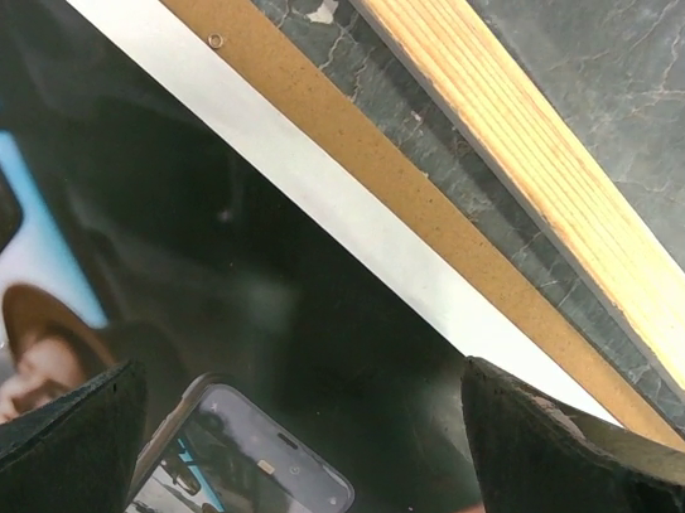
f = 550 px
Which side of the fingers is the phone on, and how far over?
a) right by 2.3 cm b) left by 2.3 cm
b) left by 2.3 cm
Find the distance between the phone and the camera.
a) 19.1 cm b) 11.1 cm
a) 19.1 cm
